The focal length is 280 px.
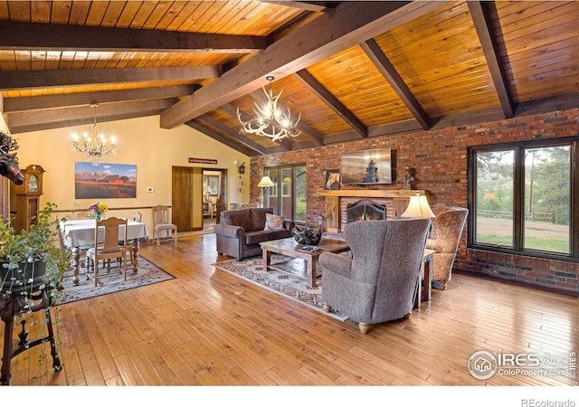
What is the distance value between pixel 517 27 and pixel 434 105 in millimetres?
1739

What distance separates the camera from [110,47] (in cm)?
299

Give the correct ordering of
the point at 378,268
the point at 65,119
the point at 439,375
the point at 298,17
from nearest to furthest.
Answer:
the point at 439,375
the point at 378,268
the point at 298,17
the point at 65,119

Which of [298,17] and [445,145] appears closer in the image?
[298,17]

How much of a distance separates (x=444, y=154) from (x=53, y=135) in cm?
792

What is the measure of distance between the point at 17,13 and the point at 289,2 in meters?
2.38

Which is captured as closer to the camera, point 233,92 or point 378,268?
point 378,268

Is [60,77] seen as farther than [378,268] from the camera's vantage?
Yes

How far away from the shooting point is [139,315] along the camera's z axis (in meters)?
3.00

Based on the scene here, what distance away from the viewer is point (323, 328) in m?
2.71

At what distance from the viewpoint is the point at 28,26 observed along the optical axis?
8.67 ft

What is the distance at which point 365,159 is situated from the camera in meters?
6.14

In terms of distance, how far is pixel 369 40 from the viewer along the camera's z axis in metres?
3.62

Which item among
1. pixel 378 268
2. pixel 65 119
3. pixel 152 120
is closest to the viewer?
pixel 378 268

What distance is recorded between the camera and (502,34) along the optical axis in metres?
3.21

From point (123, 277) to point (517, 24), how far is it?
5899 mm

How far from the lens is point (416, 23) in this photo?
335cm

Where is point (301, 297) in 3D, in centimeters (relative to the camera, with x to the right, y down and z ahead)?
(15, 114, 346)

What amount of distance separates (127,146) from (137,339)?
591 centimetres

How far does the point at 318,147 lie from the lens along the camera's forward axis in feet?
23.8

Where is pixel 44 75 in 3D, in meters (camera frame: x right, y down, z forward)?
(-3.17, -1.66, 3.68)

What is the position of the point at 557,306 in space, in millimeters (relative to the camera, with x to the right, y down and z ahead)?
(3095, 1185, 3283)

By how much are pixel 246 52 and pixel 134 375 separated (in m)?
3.83
